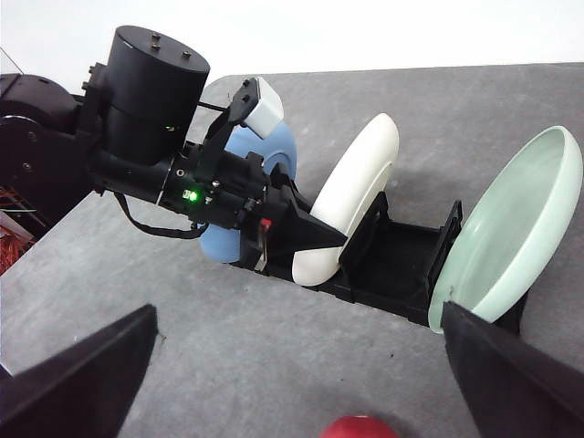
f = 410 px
Estimate how far from the lens the surface at 467,232 is. (in centimeters) It's about 44.5 cm away.
What is the direct line distance between the surface at 99,284 and the surface at 75,119 in centimeters? Just about 43.8 cm.
I wonder if the surface at 480,338 is further away from the camera than the surface at 75,119. no
